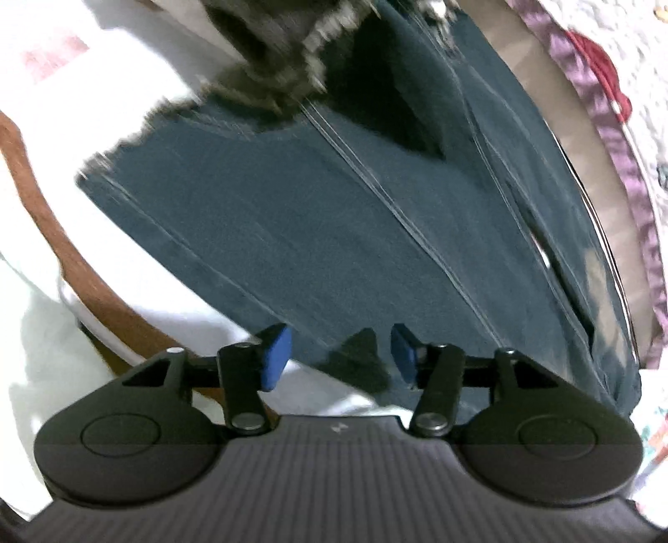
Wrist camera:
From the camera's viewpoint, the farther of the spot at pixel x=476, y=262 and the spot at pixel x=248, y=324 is the spot at pixel x=476, y=262.
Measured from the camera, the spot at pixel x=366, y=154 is 0.208 m away.
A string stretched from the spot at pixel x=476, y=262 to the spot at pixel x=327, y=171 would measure 0.144 m.
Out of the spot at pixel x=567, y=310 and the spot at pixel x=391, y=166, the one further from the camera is the spot at pixel x=567, y=310.
